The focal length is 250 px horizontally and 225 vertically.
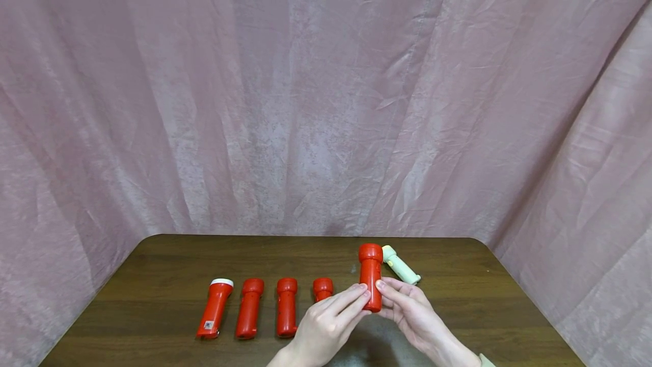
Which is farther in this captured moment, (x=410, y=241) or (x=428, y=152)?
(x=410, y=241)

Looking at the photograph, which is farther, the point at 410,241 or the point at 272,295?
the point at 410,241

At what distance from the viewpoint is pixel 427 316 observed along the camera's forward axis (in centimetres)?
35.0

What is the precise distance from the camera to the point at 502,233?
29.41 inches

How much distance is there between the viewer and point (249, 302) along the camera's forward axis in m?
0.513

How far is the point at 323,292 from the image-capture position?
21.37 inches

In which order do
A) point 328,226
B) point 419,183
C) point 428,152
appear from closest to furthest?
1. point 428,152
2. point 419,183
3. point 328,226

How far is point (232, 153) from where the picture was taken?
540 mm

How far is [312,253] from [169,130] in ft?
1.570

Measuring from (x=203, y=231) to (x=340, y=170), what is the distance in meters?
0.446

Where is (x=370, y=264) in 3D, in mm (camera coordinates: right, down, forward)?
(73, 160, 433)

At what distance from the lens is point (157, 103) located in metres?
0.461

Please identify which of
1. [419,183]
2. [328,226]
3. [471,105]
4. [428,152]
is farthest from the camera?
[328,226]

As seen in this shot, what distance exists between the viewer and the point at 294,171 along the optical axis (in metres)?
0.580

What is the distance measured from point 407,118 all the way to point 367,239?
0.425 meters

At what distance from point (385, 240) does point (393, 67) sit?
0.536m

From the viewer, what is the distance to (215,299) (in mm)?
512

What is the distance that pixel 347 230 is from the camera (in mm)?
726

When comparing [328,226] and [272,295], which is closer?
[272,295]

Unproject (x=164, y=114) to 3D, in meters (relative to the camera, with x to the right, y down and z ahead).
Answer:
(-0.320, -0.146, 0.476)

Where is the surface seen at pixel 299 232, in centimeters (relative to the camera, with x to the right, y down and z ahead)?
(-8.9, 16.4, 72.3)

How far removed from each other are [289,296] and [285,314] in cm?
3.8

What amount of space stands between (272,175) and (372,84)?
30.8 cm
